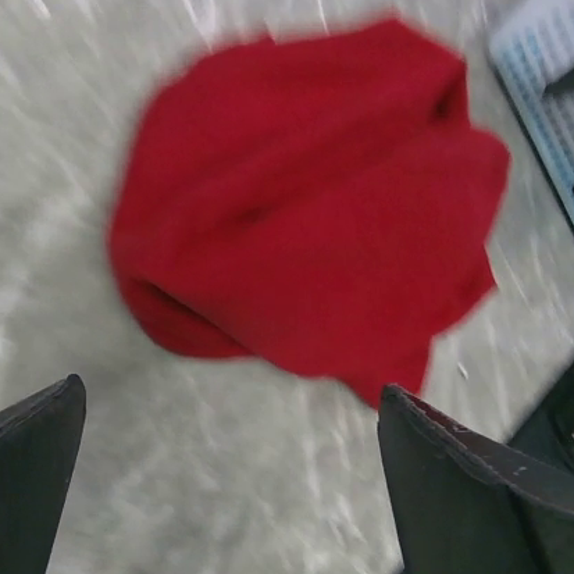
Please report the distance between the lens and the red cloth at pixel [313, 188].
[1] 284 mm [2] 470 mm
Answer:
1
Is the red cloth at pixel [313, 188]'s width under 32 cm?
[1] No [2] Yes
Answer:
2
